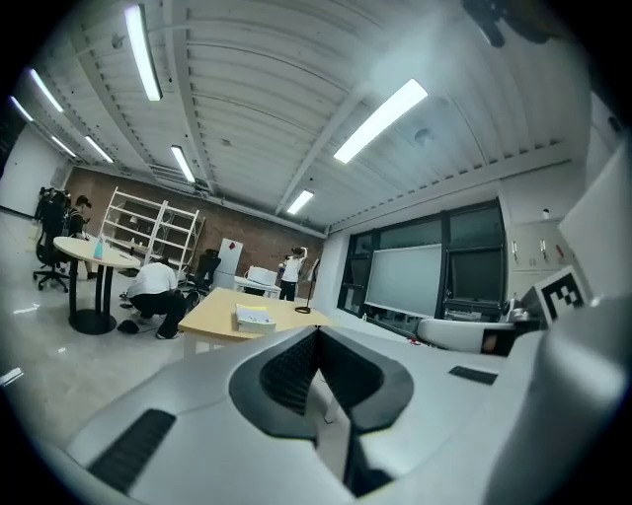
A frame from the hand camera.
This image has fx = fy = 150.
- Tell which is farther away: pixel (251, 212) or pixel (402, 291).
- pixel (251, 212)
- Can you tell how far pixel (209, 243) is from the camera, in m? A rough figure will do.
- roughly 3.7 metres
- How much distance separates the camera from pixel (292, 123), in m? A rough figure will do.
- roughly 1.5 metres
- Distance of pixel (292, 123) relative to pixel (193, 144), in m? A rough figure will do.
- roughly 1.7 metres
